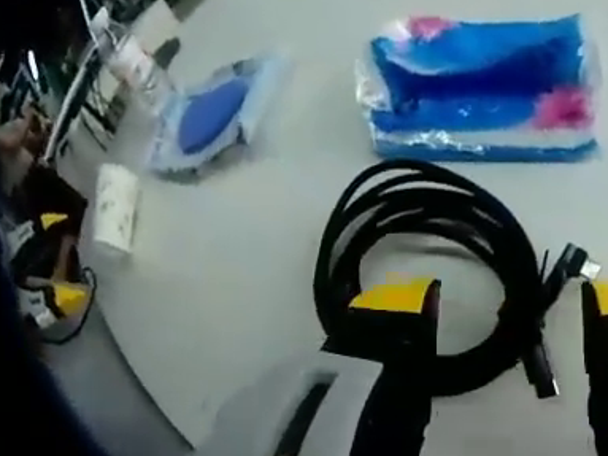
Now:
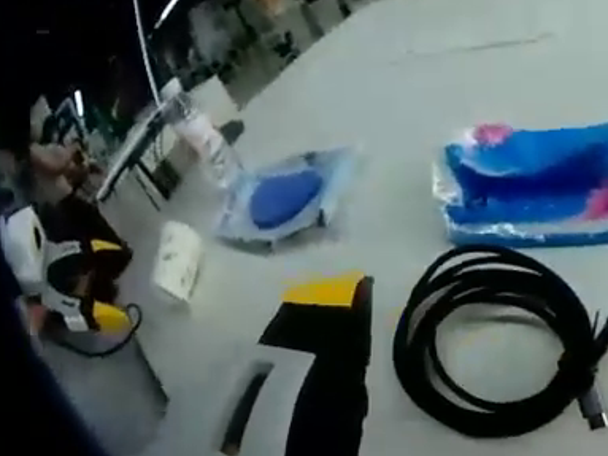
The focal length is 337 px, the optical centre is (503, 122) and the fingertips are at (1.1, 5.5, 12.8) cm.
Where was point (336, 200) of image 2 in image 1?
[258, 112]
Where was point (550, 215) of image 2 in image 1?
[492, 121]
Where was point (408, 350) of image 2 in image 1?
[330, 286]
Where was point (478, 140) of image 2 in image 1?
[412, 34]
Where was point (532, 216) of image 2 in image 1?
[471, 123]
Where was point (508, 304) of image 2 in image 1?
[440, 235]
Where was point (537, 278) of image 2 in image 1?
[474, 203]
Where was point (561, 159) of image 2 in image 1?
[507, 55]
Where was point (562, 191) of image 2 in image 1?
[508, 92]
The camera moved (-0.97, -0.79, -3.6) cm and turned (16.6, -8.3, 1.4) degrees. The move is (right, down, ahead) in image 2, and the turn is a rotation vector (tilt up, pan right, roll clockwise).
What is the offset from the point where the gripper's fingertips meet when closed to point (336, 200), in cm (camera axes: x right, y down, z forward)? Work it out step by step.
In image 1: (258, 112)
Lens distortion: too large to triangulate
Depth: about 28.5 cm
Right of the camera: about -15.9 cm
Down from the camera: about 7.4 cm
Offset = (right, down, depth) - fingertips = (-15.9, 7.4, 28.5) - (1.1, 5.5, 12.8) = (-17.0, 1.9, 15.7) cm
Between the fingers? no
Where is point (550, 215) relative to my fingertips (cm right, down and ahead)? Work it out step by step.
In image 1: (492, 121)
Lens distortion: small
Without the rotation = (492, 121) rotated by (-16.6, 8.3, -1.4) degrees = (543, 222)
Disparity in x = 543 - 550 = -7 px, too small to triangulate
Depth: about 21.1 cm
Right of the camera: about 3.0 cm
Down from the camera: about 6.0 cm
Offset = (right, down, depth) - fingertips = (3.0, 6.0, 21.1) - (1.1, 5.5, 12.8) = (1.9, 0.5, 8.3) cm
Between the fingers? no
